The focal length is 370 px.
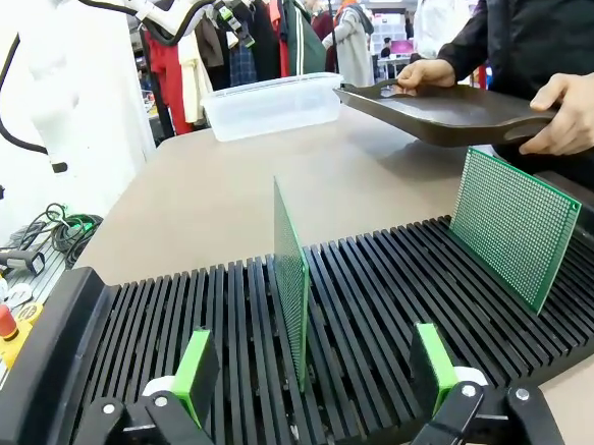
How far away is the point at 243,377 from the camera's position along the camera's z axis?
19.0cm

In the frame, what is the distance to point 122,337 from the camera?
231mm

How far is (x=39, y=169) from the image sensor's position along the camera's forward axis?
5.177 ft

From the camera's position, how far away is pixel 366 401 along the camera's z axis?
166 mm

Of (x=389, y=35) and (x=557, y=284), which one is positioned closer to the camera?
(x=557, y=284)

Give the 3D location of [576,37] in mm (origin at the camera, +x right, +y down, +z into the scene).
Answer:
(421, -288, 392)

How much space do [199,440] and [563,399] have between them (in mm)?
193

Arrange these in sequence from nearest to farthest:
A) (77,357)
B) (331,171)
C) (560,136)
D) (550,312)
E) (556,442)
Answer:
(556,442), (550,312), (77,357), (560,136), (331,171)

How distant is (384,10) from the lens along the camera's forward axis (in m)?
7.064

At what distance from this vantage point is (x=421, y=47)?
2.190 meters

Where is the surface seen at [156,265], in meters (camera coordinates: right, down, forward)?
(-0.136, 0.041, 0.337)

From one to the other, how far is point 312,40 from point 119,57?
3.535 feet

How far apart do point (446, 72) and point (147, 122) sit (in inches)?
78.20

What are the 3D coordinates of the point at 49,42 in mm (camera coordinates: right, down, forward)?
(-607, -443, 678)

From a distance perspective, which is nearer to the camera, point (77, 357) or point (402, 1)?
point (77, 357)

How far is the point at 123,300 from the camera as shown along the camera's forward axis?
0.273m

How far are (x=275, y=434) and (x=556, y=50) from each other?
24.87 inches

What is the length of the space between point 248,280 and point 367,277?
0.291 feet

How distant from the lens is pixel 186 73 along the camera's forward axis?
1.819 metres

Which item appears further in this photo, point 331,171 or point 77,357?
point 331,171

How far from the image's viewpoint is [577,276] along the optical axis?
0.210 meters

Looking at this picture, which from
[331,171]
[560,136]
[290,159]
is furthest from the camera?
[290,159]

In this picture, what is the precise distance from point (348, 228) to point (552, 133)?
9.96 inches
